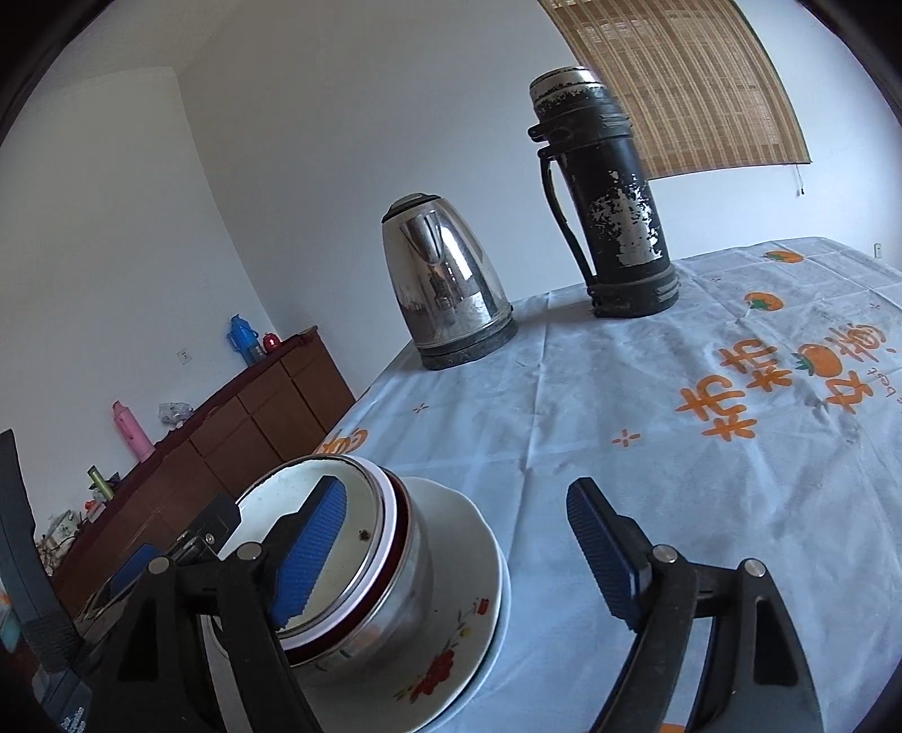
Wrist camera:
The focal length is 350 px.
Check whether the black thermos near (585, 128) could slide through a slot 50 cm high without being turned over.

yes

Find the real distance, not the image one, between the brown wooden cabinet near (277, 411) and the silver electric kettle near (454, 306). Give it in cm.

Looks like 181.0 cm.

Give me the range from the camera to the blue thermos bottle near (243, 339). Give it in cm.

The depth is 208.0 cm.

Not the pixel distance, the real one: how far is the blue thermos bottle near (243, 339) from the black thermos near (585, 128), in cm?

I'd say 241.3 cm.

